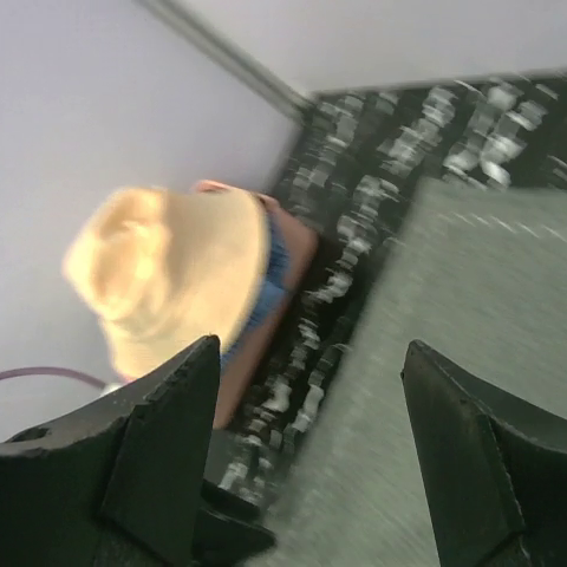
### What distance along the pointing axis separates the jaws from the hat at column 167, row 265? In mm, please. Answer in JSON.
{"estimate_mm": 233}

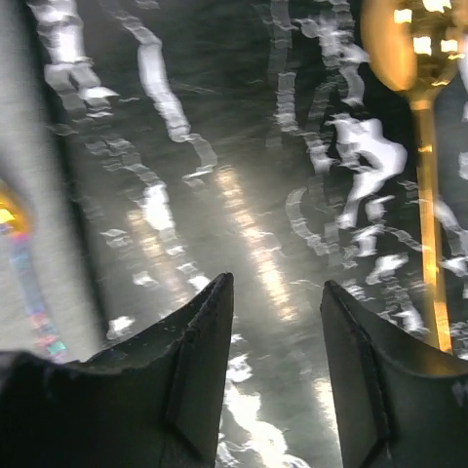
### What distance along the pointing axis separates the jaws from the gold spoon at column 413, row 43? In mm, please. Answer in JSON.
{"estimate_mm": 73}

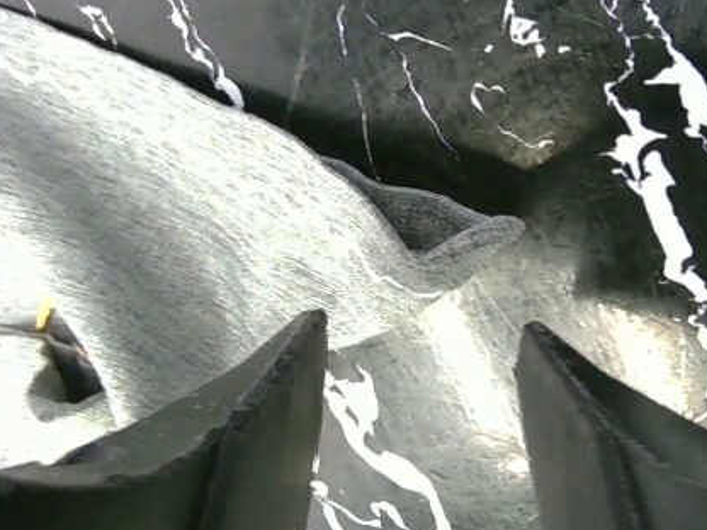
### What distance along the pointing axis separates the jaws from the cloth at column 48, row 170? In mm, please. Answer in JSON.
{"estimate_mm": 93}

